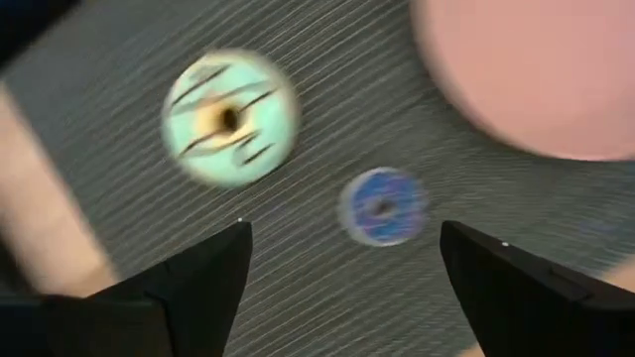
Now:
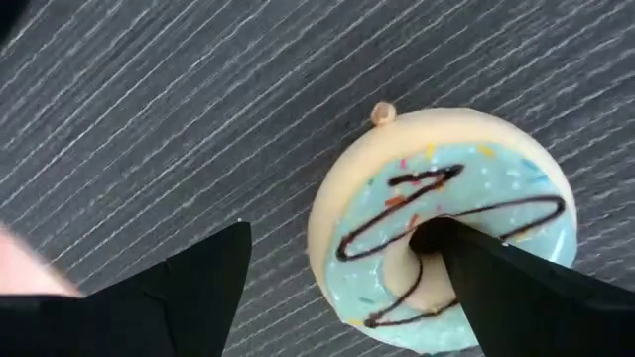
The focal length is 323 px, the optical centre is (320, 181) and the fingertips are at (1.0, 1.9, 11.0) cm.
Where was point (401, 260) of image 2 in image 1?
[207, 120]
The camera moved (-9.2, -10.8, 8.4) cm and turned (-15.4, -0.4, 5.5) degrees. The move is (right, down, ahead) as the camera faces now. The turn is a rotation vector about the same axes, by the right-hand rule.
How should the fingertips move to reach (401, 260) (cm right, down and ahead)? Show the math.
Same point in image 1: (207, 120)
Lens distortion: small
Without the rotation = (207, 120) rotated by (15.4, 0.4, -5.5) degrees = (189, 36)
Parallax in y = 36 - 260 = -224 px
Pixels from centre = 36 - 181 = -145 px
Depth = (focal length · move down - pixels from centre · move ahead) / parallax = (323 · (-10.8) - (-145) · 8.4) / (-224) = (-3488.4 - (-1218)) / (-224) = -2270.4 / (-224) = 10.1 cm
Right of the camera = (x - centre x) · depth / focal length = (401 - 320) · 10.1 / 323 = 2.5 cm
Down from the camera = (y - centre y) · depth / focal length = (260 - 181) · 10.1 / 323 = 2.5 cm
From the fingertips = (right, down, depth) - fingertips = (2.5, 2.5, 10.1) - (1.0, 1.9, 11.0) = (1.5, 0.6, -0.9) cm
Between the fingers? yes
